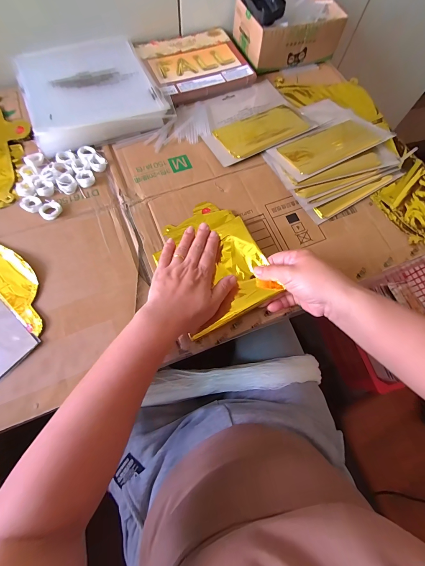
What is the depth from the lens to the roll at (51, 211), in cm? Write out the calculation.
Opposite edges: (59, 203), (43, 218)
Physical span parallel to the image plane ≈ 3.3 cm
Span in pixels = √((59 − 43)² + (218 − 203)²) = 22 px
Focal length ≈ 250 px
Distance from the camera = focal length × physical span / span in pixels = 250 × 3.3 / 22 = 37.5 cm
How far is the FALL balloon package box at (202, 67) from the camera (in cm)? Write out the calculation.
Opposite edges: (134, 45), (256, 78)
Physical span parallel to the image plane ≈ 25.0 cm
Span in pixels = √((256 − 134)² + (78 − 45)²) = 126 px
Distance from the camera = focal length × physical span / span in pixels = 250 × 25.0 / 126 = 49.6 cm
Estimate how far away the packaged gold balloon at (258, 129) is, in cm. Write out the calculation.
Opposite edges: (202, 138), (315, 125)
Physical span parallel to the image plane ≈ 20.7 cm
Span in pixels = √((315 − 202)² + (138 − 125)²) = 114 px
Distance from the camera = focal length × physical span / span in pixels = 250 × 20.7 / 114 = 45.4 cm
